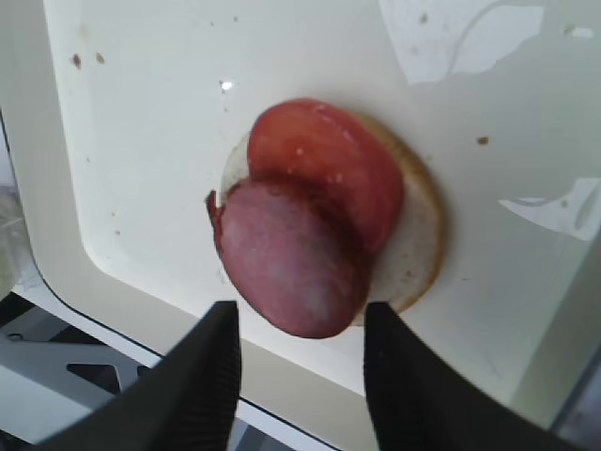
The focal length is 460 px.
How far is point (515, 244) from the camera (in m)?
0.149
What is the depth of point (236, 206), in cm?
15.6
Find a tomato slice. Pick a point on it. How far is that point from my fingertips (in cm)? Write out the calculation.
Where the fingertips would meet: pixel (302, 338), depth: about 11.9 cm
Tomato slice: pixel (307, 140), depth: about 13.9 cm
Ahead = object depth - fingertip depth = 13.9 - 11.9 = 2.0 cm
Right of the fingertips: about 0.2 cm
Down from the fingertips: about -5.4 cm
Distance = sqrt(ahead^2 + right^2 + down^2) = sqrt(2.0^2 + 0.2^2 + (-5.4)^2) = 5.8 cm
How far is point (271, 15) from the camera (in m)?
0.154
